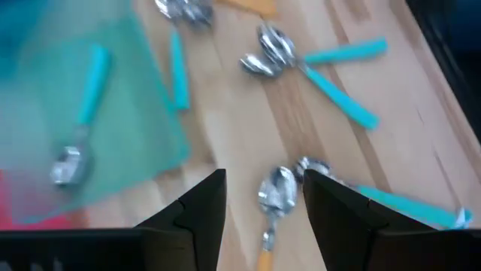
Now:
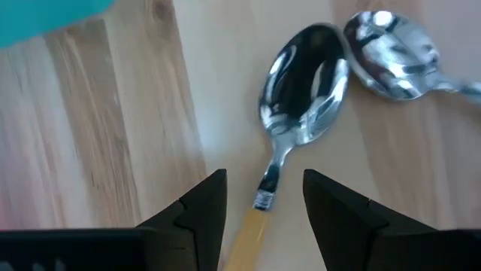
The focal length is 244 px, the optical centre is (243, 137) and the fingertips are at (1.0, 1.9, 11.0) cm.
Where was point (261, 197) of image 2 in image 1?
[266, 244]
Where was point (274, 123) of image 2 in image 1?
[267, 208]
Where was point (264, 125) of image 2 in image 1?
[263, 209]
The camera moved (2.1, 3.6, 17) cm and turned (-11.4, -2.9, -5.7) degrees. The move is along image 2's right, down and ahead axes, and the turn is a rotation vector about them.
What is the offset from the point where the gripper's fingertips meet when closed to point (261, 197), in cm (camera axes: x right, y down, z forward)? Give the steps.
Match in image 1: (266, 244)
Lens distortion: small
Without the rotation = (266, 244) rotated by (11.4, 2.9, 5.7) degrees = (269, 193)
Parallax in x = 269 - 261 = 8 px, too small to triangulate
Estimated depth: about 13.3 cm
Right of the camera = (x - centre x) * depth / focal length = (261 - 243) * 13.3 / 244 = 1.0 cm
Down from the camera = (y - centre y) * depth / focal length = (197 - 137) * 13.3 / 244 = 3.3 cm
Offset = (right, down, depth) - fingertips = (1.0, 3.3, 13.3) - (1.0, 1.9, 11.0) = (0.0, 1.4, 2.3) cm
Between the fingers? no
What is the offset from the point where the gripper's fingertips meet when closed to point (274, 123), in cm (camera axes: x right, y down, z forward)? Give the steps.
Match in image 1: (267, 208)
Lens distortion: small
Without the rotation = (267, 208) rotated by (11.4, 2.9, 5.7) degrees = (274, 160)
Parallax in y = 160 - 123 = 37 px
Pixels from centre = 160 - 137 = 23 px
Depth = (focal length * move down - pixels from centre * move ahead) / parallax = (244 * 3.6 - 23 * 17) / 37 = (878.4 - 391) / 37 = 487.4 / 37 = 13.2 cm
Right of the camera = (x - centre x) * depth / focal length = (274 - 243) * 13.2 / 244 = 1.7 cm
Down from the camera = (y - centre y) * depth / focal length = (123 - 137) * 13.2 / 244 = -0.8 cm
Offset = (right, down, depth) - fingertips = (1.7, -0.8, 13.2) - (1.0, 1.9, 11.0) = (0.7, -2.7, 2.2) cm
Between the fingers? no
